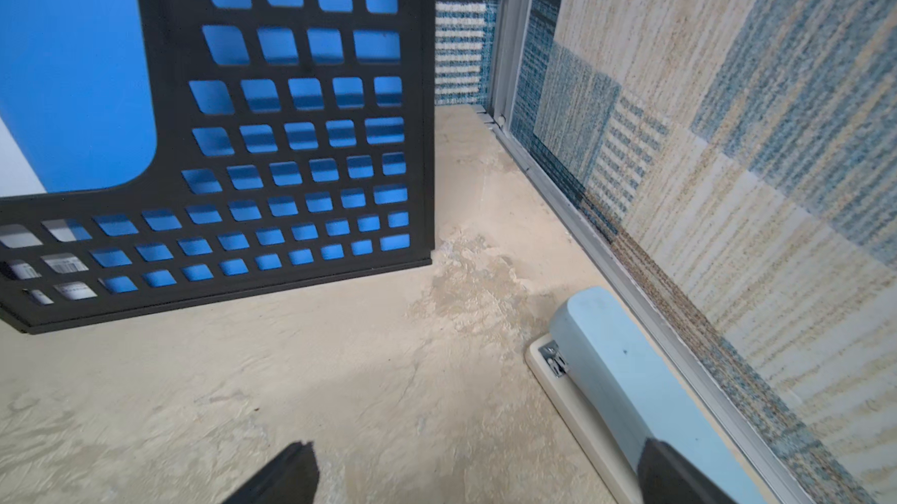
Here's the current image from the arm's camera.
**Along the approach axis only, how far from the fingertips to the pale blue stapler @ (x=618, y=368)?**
3.1 inches

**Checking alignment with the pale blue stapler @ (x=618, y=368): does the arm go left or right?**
right

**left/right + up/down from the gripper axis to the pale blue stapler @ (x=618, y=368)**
2.9 inches right and 1.5 inches down

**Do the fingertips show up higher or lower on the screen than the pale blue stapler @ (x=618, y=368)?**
lower

